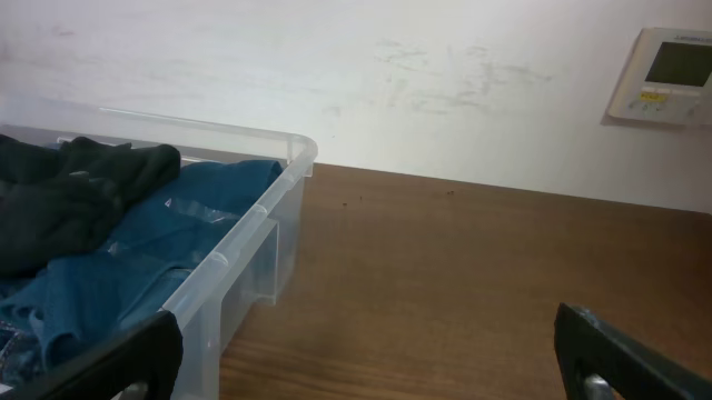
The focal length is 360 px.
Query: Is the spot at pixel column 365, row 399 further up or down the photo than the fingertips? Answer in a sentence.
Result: The spot at pixel column 365, row 399 is further down in the photo.
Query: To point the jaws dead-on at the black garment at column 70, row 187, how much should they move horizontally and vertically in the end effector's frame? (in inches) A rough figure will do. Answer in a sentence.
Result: It's 8 inches to the left and 1 inch down in the gripper's frame.
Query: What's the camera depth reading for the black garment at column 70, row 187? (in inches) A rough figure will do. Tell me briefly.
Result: 10 inches.
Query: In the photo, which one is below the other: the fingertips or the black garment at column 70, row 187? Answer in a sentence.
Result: The fingertips appear below the black garment at column 70, row 187 in the photo.
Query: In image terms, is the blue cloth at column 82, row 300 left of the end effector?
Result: Yes.
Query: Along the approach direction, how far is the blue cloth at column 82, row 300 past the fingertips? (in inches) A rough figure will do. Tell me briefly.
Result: Approximately 3 inches.
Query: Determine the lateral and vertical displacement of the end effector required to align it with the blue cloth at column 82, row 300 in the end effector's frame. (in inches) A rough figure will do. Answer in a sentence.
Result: The alignment correction needed for the blue cloth at column 82, row 300 in the end effector's frame is 6 inches to the left and 2 inches down.
